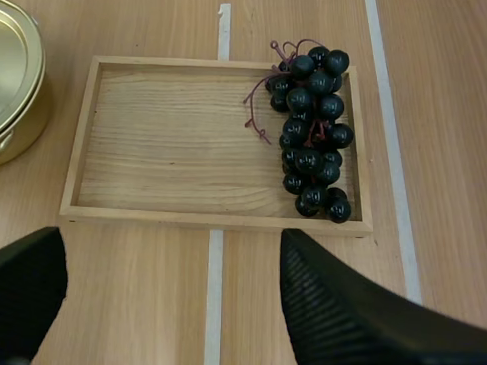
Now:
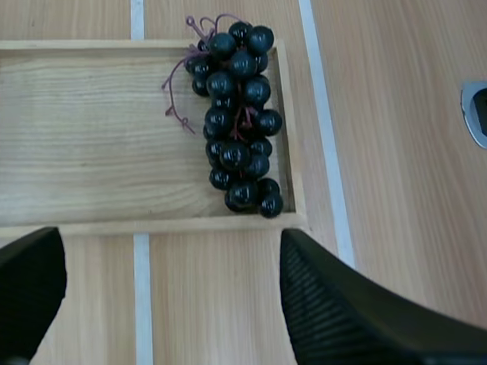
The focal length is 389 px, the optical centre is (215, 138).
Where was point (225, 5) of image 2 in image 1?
[302, 35]
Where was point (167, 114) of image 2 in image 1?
[246, 126]
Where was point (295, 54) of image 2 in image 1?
[365, 81]
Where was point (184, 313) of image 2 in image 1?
[251, 305]
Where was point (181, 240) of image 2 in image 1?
[252, 238]
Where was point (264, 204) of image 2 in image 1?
[333, 209]
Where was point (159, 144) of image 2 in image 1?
[238, 151]
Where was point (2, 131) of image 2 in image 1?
[106, 130]
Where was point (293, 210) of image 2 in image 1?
[360, 219]
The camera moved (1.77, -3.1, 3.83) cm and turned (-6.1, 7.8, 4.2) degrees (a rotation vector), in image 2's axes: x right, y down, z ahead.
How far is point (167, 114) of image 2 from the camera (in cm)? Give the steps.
Match in image 1: (246, 126)
Lens distortion: small
Without the rotation = (246, 126) rotated by (6.1, -7.8, -4.2) degrees = (190, 84)
Parallax in y = 84 − 114 = -30 px
Pixels from centre = 84 − 138 = -54 px
Depth = (focal length × move down − pixels from centre × move ahead) / parallax = (389 × (-3.1) − (-54) × 3.83) / (-30) = (-1205.9 − (-206.82)) / (-30) = -999.08 / (-30) = 33.3 cm
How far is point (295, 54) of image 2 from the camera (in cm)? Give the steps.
Match in image 1: (365, 81)
Lens distortion: small
Without the rotation = (365, 81) rotated by (6.1, -7.8, -4.2) degrees = (304, 32)
Parallax in y = 32 − 54 = -22 px
Pixels from centre = 32 − 138 = -106 px
Depth = (focal length × move down − pixels from centre × move ahead) / parallax = (389 × (-3.1) − (-106) × 3.83) / (-22) = (-1205.9 − (-405.98)) / (-22) = -799.92 / (-22) = 36.4 cm
